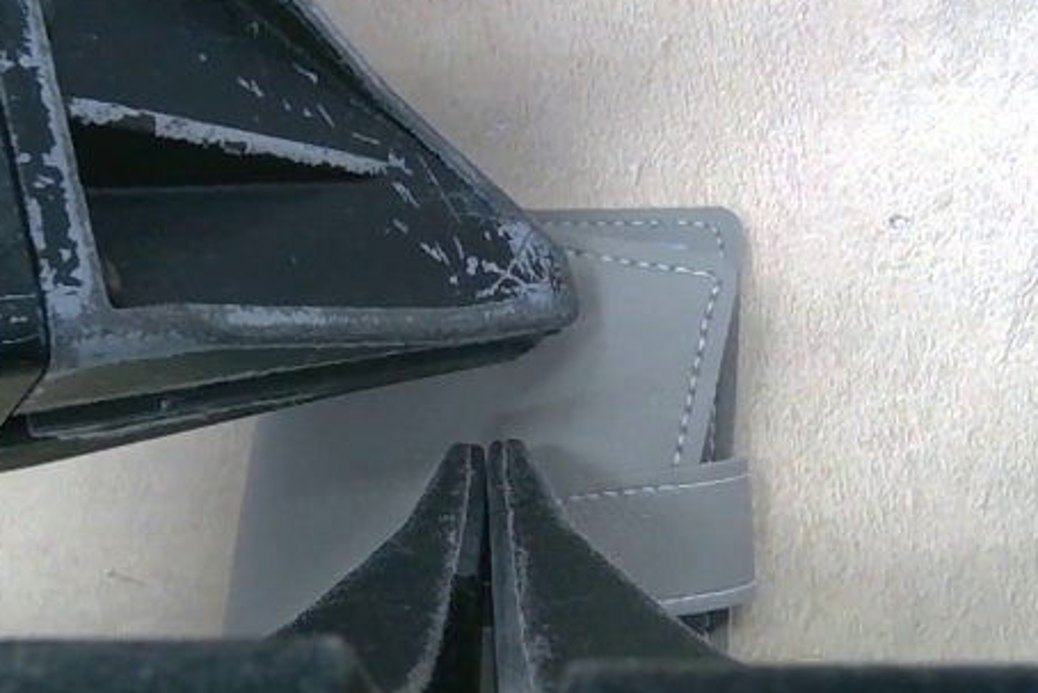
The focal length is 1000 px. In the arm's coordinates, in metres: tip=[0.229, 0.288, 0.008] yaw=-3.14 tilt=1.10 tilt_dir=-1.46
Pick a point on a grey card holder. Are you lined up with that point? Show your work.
Grey card holder: at (616, 396)
Spot straight below the gripper: (491, 470)
Offset right in the picture: about 0.020 m
Offset up in the picture: about 0.011 m
Picture right, in the arm's axes = (cos(yaw), sin(yaw)) = (cos(-3.14), sin(-3.14)) = (-1.000, -0.002)
Picture up, in the arm's axes = (-sin(yaw), cos(yaw)) = (0.002, -1.000)
Move = offset right * picture right + offset up * picture up = 0.020 * (-1.000, -0.002) + 0.011 * (0.002, -1.000) = (-0.020, -0.011) m
New position = tip + move = (0.229, 0.288) + (-0.020, -0.011) = (0.209, 0.277) m
Length of the move = sqrt((-0.020)^2 + (-0.011)^2) = 0.023 m
Lined up (within 0.02 m)? 0.023 >= 0.02, so no
